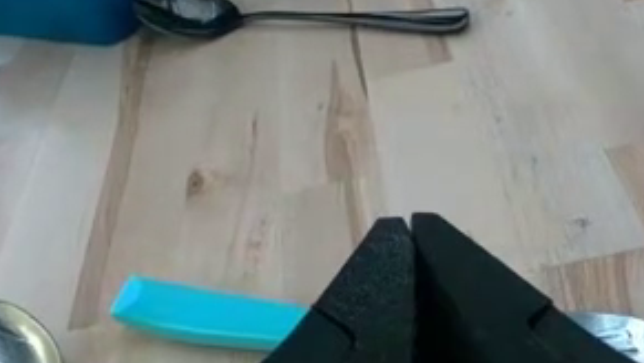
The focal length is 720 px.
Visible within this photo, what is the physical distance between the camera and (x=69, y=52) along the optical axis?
445mm

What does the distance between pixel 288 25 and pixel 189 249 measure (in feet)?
0.537

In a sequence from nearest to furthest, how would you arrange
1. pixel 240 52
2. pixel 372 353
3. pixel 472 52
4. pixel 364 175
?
pixel 372 353, pixel 364 175, pixel 472 52, pixel 240 52

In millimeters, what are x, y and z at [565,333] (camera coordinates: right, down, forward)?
(23, 14, 69)

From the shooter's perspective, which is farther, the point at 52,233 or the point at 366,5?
the point at 366,5

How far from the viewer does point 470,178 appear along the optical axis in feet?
0.917

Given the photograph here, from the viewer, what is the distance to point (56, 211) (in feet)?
1.110

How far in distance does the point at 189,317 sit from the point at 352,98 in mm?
130

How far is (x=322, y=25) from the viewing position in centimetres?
39.6

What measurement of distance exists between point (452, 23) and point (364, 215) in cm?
13.3

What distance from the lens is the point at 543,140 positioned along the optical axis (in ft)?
0.931

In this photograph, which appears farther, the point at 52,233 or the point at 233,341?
the point at 52,233

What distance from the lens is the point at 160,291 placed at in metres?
0.268

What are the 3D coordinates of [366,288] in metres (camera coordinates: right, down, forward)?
(0.005, 0.012, 0.080)

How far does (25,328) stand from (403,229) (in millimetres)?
209

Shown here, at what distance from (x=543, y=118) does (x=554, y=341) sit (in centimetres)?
23.9

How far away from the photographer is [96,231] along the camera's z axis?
1.051ft

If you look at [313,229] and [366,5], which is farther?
[366,5]

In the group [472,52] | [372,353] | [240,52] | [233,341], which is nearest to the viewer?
[372,353]

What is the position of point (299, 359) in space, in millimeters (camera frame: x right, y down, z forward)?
(-2, 16, 65)

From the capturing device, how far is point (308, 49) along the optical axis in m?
0.380

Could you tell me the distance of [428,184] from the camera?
0.928 feet

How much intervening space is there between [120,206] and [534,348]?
28.4 centimetres
